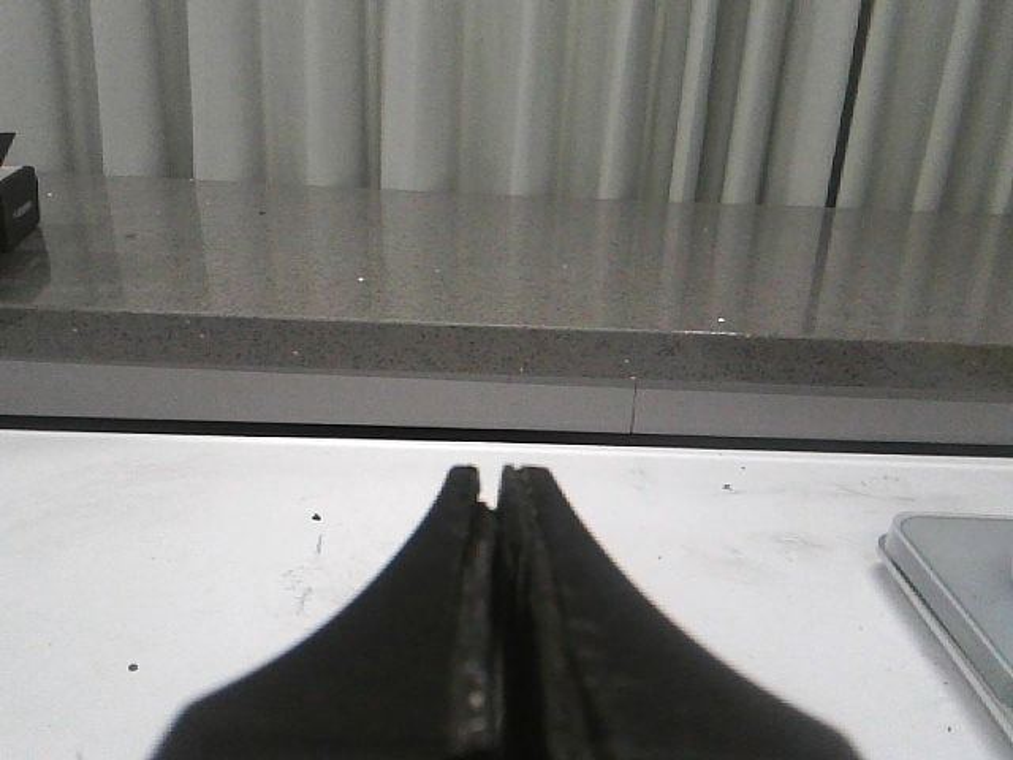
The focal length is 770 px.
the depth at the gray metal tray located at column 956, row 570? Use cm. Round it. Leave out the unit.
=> 40
